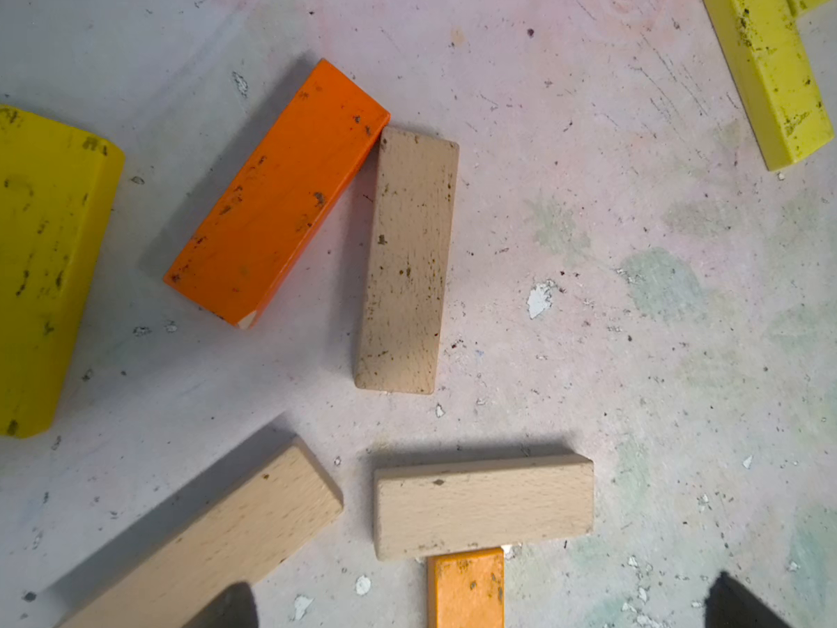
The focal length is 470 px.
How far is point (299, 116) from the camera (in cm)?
15.8
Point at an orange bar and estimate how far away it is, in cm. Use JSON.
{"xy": [466, 627], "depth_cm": 18.3}
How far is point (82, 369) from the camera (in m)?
0.15
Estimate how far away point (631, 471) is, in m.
0.21
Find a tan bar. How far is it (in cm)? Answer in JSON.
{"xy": [481, 506], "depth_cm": 18.2}
